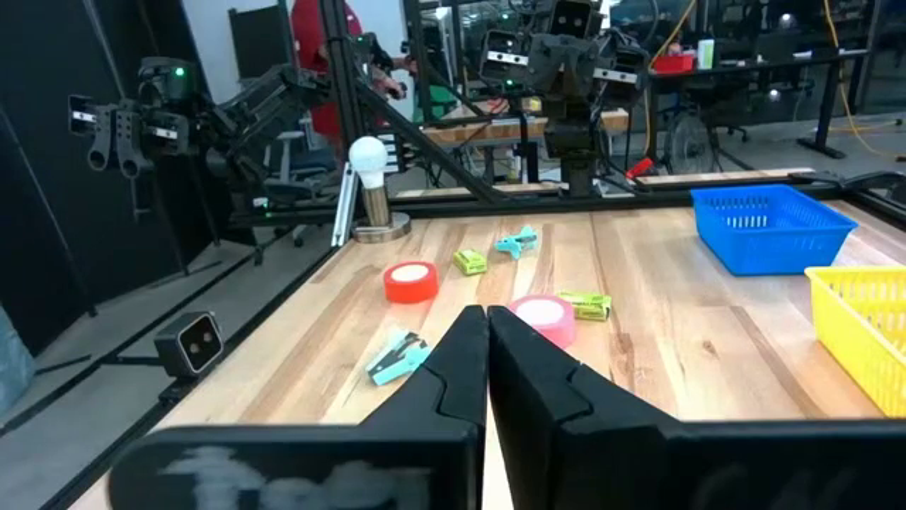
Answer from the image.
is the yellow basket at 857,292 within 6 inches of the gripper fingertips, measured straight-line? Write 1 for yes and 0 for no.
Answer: 0
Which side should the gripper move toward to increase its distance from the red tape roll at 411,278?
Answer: right
